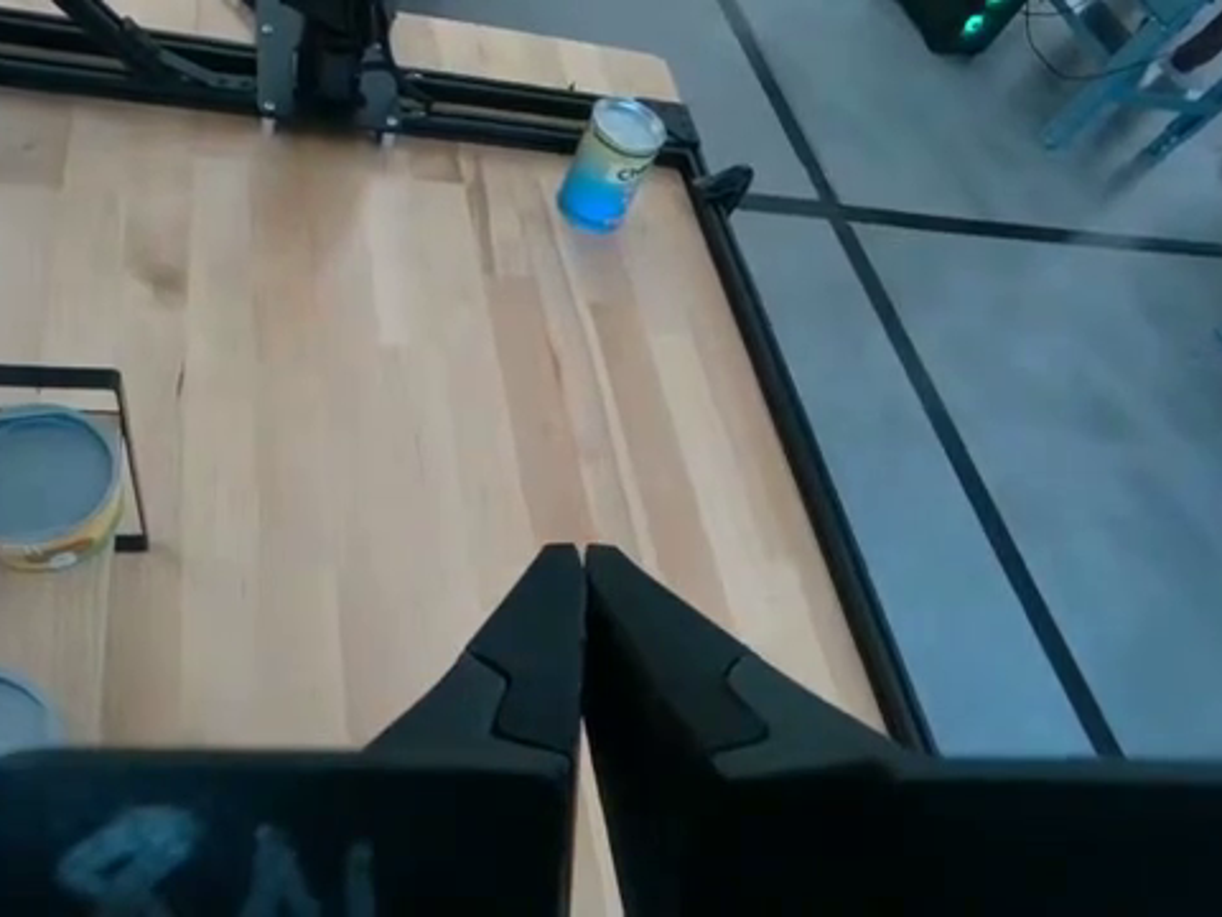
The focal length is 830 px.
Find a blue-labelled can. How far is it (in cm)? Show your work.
Pixel: (625, 138)
Edge pixels: (586, 228), (637, 103)
Size in the image = √((637 − 586)² + (228 − 103)²) = 135 px
Real size ≈ 11.5 cm
Distance = focal length × real size ÷ size in the image = 830 × 11.5 ÷ 135 = 70.7 cm
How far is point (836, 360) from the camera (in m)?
2.175
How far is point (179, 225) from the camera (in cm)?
64.7
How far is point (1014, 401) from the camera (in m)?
2.295
